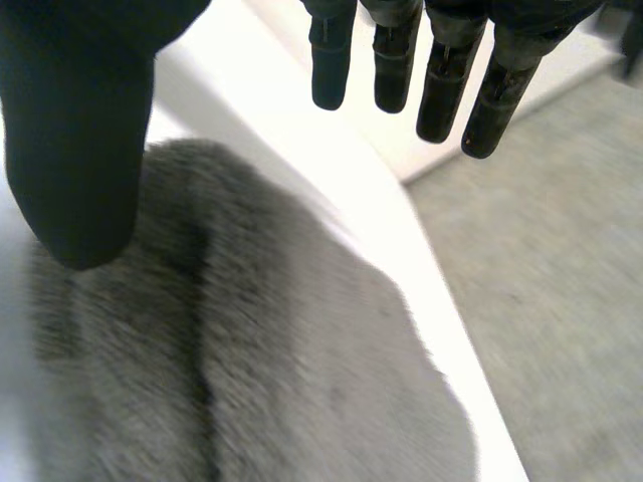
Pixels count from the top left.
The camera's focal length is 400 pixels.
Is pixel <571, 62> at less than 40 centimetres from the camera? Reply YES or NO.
NO.
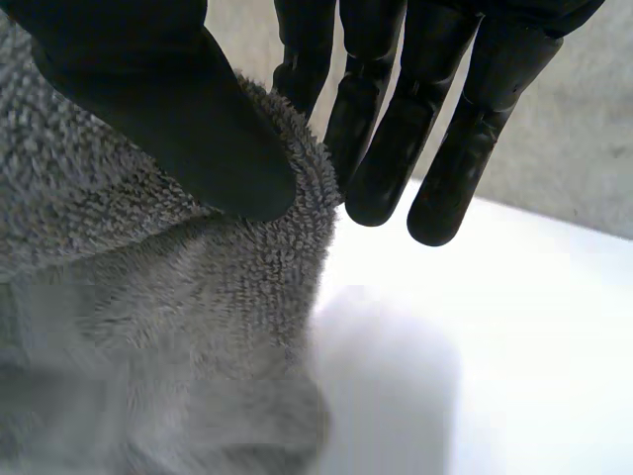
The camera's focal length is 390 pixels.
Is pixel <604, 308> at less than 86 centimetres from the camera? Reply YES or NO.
YES.
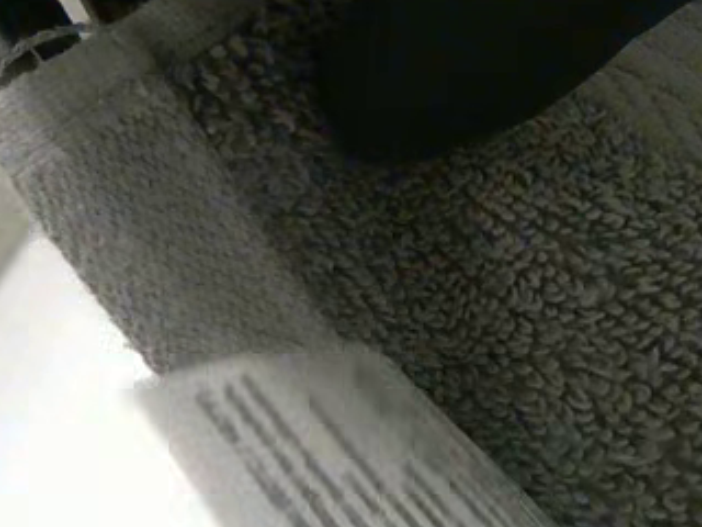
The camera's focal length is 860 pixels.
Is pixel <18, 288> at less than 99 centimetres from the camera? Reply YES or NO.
YES.
